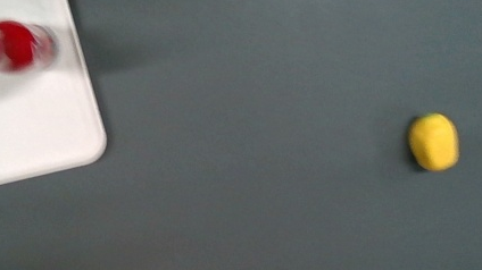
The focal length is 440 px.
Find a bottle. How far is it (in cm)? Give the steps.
Position in the image: (9, 47)
Edge pixels: (6, 20), (6, 72)
Size in the image = 72 - 20 = 52 px
Physical size ~ 4.5 cm
Depth = focal length * physical size / size in the image = 440 * 4.5 / 52 = 38.1 cm
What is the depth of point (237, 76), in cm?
55.4
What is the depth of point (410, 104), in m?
0.59
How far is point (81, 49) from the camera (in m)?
0.52
